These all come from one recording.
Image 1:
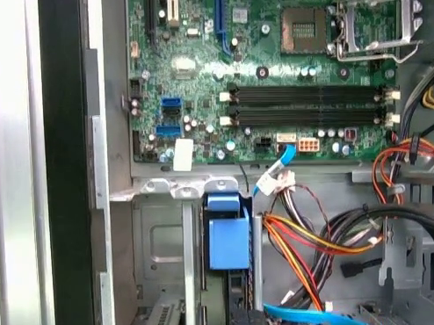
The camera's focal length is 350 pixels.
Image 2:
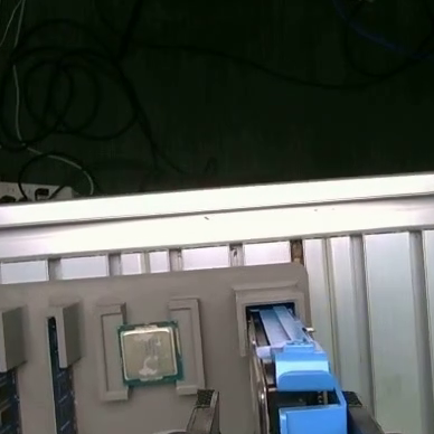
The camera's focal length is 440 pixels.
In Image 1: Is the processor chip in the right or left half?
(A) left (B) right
B

